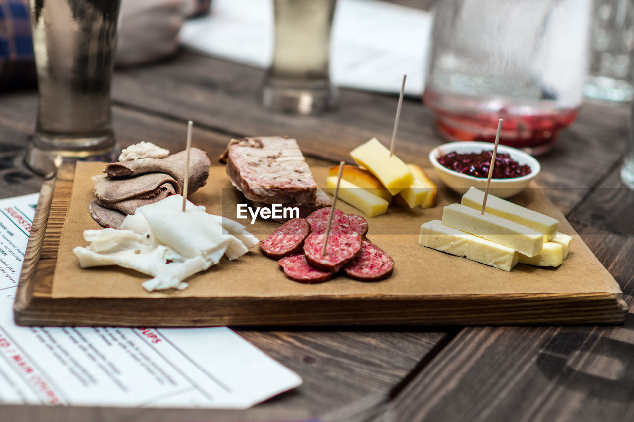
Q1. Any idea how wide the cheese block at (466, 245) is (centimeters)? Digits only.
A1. 1.5

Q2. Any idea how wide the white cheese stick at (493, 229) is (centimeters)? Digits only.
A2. 1.5

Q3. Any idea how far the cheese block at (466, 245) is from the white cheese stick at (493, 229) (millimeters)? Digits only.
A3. 20

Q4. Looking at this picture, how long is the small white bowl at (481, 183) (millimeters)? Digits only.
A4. 81

